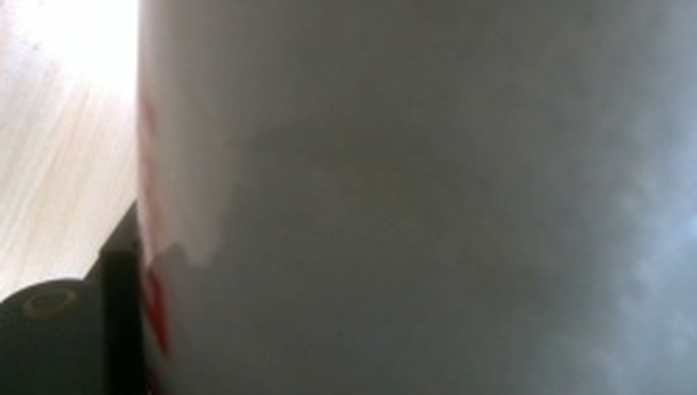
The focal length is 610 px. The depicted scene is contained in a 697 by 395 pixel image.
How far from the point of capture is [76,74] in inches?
10.40

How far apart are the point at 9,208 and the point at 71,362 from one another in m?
0.226

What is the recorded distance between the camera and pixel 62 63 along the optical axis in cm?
24.8

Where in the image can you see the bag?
(496, 161)

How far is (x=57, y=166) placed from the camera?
283 mm

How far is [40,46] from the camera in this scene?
0.745 ft

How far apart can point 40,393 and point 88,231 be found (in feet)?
1.061

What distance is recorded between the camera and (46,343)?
6.3 centimetres

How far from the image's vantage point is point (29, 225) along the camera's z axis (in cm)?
27.8

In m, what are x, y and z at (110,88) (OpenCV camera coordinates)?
(-0.123, -0.056, 0.305)

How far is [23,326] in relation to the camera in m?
0.065

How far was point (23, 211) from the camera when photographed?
10.56 inches

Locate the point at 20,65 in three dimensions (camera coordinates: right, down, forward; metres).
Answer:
(-0.123, -0.049, 0.219)
